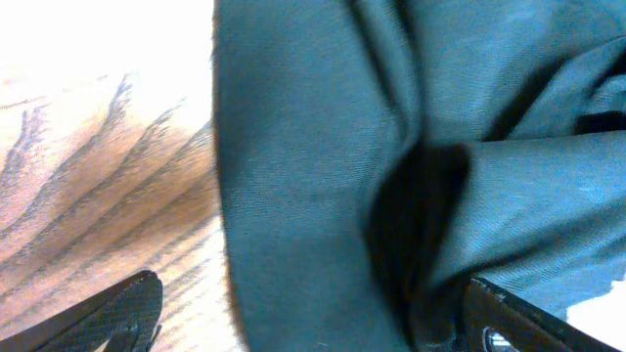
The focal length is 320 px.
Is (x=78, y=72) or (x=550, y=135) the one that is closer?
(x=78, y=72)

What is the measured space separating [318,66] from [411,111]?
0.04 meters

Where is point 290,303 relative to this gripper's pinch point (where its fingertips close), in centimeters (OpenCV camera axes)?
(-0.9, 1.9, 3.7)

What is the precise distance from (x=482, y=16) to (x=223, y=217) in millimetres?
131

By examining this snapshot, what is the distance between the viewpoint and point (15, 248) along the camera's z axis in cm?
10.5

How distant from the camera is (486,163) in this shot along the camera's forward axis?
10.6cm

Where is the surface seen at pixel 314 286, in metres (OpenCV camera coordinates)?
(0.000, 0.046, 0.134)

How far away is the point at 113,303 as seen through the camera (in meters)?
0.07

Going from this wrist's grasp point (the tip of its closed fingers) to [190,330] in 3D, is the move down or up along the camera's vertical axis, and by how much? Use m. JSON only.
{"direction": "down", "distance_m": 0.027}

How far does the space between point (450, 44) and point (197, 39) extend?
0.10m

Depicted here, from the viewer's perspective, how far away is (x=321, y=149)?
124 mm

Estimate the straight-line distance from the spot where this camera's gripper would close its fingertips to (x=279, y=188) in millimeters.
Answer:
42

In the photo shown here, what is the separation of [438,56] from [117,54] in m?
0.12

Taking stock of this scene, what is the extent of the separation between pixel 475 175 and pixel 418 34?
0.06 m

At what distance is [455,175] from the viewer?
116 millimetres

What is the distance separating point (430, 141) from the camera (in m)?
0.13

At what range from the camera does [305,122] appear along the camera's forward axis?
0.401 feet

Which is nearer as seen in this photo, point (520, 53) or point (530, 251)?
point (530, 251)

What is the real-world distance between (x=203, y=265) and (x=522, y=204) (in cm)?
11.7

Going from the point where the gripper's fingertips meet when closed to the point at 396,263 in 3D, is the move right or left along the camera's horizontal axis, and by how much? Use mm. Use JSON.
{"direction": "right", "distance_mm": 36}

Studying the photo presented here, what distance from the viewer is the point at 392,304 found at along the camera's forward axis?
0.14 m

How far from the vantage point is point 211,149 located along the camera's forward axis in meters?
0.12

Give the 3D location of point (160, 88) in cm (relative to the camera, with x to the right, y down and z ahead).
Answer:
(-5.3, -3.1, 11.0)

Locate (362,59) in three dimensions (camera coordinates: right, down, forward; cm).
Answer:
(1.9, -4.6, 12.5)
